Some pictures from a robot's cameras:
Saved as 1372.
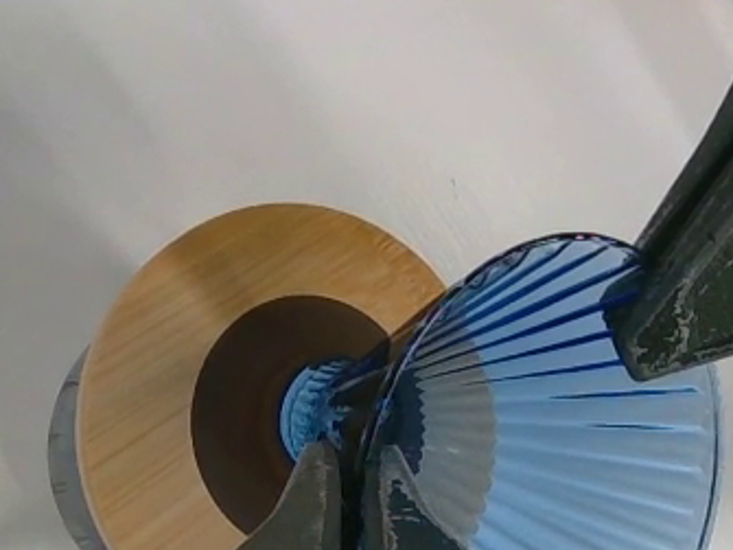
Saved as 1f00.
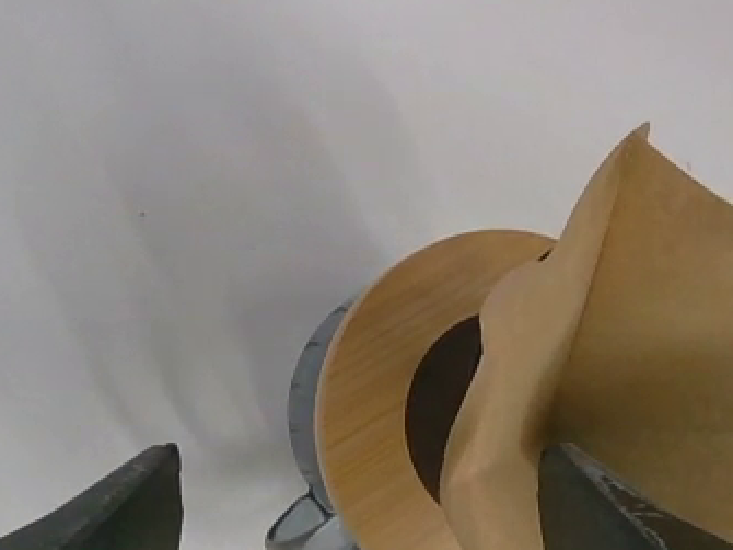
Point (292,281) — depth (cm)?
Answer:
36.0
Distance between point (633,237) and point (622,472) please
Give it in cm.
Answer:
5.0
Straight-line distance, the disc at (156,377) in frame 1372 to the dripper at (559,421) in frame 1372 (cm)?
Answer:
10.0
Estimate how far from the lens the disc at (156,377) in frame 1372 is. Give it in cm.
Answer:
21.4
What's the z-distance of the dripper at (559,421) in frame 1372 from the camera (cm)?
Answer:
19.6
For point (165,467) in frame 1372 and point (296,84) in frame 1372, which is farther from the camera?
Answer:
point (296,84) in frame 1372
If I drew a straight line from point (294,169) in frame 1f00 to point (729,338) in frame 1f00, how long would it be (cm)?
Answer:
23.5
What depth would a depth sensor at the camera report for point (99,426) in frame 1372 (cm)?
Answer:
20.5
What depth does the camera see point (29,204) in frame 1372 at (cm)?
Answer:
30.8
